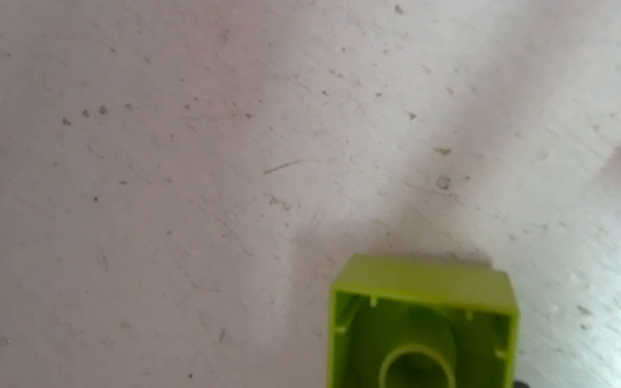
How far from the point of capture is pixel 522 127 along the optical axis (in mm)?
89

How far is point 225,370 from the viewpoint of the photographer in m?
0.121

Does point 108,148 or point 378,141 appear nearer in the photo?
point 378,141

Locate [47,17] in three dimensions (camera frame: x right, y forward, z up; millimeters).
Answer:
(-64, 123, 42)

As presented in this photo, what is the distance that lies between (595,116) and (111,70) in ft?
0.358

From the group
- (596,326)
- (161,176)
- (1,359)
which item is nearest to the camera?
(596,326)

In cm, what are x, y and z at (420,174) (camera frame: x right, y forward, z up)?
(2.4, 9.8, 0.4)

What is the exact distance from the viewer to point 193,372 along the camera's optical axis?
0.407 feet

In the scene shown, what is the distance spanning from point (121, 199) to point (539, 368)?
0.339ft

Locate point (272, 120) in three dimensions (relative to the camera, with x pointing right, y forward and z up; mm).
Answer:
(-8, 107, 16)

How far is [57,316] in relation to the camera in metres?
0.136

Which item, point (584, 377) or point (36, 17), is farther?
point (36, 17)

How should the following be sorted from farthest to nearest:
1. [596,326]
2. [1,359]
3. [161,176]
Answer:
1. [1,359]
2. [161,176]
3. [596,326]

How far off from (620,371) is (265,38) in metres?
0.098

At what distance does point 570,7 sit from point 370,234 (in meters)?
0.059

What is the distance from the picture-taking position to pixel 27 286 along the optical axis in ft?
0.451

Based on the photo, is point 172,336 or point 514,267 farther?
point 172,336

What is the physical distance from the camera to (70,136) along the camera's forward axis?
0.413ft

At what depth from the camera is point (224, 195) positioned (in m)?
0.114

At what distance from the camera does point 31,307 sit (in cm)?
13.8

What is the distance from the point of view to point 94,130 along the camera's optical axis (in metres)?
0.123

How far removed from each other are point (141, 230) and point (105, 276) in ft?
0.052
